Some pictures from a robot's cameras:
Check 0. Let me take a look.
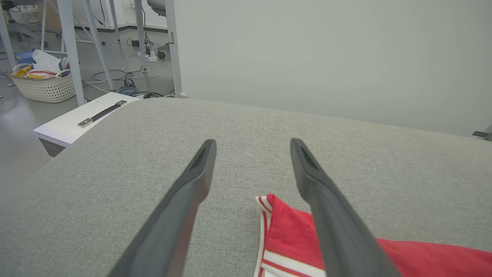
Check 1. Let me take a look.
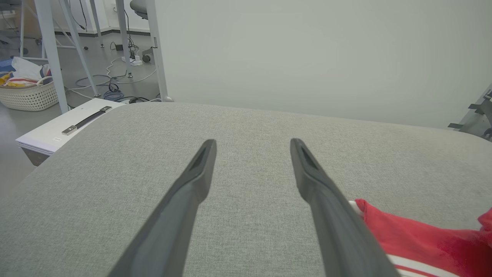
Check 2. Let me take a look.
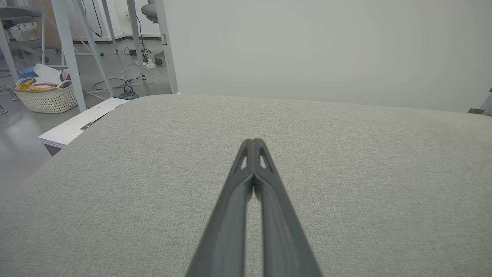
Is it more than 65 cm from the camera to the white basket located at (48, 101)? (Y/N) Y
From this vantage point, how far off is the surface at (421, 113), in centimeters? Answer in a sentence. The picture puts the surface at (421, 113) at a depth of 44.6 cm.
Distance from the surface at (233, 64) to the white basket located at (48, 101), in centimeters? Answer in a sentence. Between the white basket located at (48, 101) and the surface at (233, 64), the distance is 112.4 cm.
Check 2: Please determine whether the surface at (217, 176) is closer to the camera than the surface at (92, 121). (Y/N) Y
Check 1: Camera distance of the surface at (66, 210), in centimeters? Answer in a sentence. The camera sees the surface at (66, 210) at a depth of 22.2 cm.
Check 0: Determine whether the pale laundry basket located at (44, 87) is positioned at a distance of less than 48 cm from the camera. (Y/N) N
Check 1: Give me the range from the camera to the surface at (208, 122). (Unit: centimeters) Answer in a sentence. In camera coordinates, the surface at (208, 122) has a depth of 39.8 cm.
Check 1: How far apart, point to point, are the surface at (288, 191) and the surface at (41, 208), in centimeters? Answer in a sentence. The distance separating the surface at (288, 191) and the surface at (41, 208) is roughly 32.6 cm.
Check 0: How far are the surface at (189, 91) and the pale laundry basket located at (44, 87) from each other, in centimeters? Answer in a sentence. The segment joining the surface at (189, 91) and the pale laundry basket located at (44, 87) has a length of 90.0 cm.
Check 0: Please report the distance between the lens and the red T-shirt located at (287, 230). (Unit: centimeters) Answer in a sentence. Along the camera's viewing axis, the red T-shirt located at (287, 230) is 18.4 cm out.
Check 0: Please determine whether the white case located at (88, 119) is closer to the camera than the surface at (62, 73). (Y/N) Y
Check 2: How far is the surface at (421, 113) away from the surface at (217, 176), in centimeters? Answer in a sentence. Taking depth into account, the surface at (421, 113) and the surface at (217, 176) are 52.2 cm apart.
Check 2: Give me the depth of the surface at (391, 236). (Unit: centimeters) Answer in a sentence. The depth of the surface at (391, 236) is 19.5 cm.
